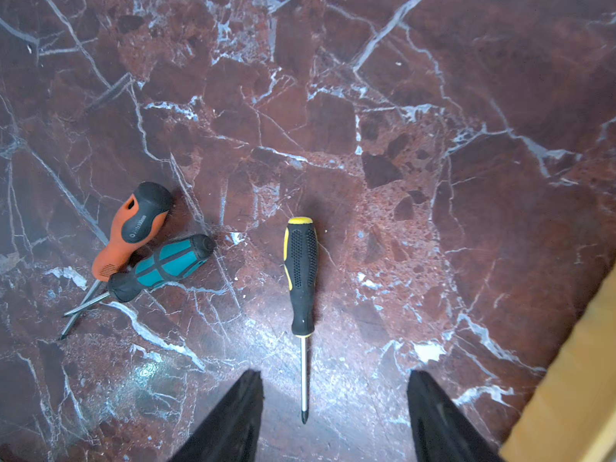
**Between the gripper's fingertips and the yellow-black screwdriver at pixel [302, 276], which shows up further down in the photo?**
The gripper's fingertips

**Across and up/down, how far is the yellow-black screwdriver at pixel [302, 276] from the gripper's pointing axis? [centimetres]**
Left 2.5 centimetres, down 2.1 centimetres

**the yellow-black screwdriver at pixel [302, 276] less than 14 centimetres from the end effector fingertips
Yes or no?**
Yes

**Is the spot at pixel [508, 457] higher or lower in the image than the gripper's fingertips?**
Lower

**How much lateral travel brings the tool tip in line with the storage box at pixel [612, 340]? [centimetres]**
Right 14.3 centimetres

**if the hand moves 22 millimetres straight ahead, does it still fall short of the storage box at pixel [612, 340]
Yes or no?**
Yes

